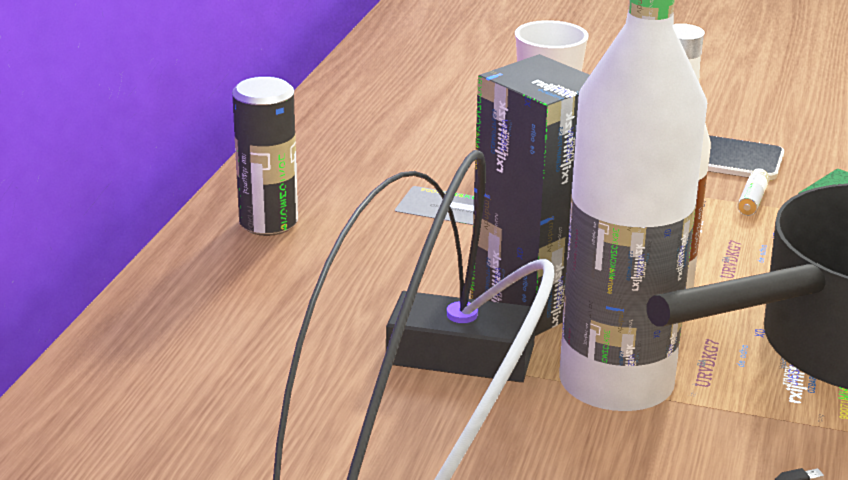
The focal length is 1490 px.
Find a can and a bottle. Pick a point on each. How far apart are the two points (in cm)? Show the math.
Can: at (265, 155), depth ≈ 128.6 cm
Bottle: at (631, 213), depth ≈ 102.3 cm
Difference in the image plane ≈ 28.5 cm
Depth difference = 128.6 − 102.3 = 26.3 cm
Total distance = √(difference in the image plane² + depth difference²) = √(28.5² + 26.3²) = 38.8 cm
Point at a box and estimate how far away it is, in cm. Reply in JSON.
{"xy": [526, 178], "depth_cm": 113.3}
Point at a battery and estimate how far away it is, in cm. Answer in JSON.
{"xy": [753, 192], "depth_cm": 137.6}
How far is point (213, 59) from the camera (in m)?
1.526
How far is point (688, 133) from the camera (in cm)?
100.3
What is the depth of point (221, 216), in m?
1.360
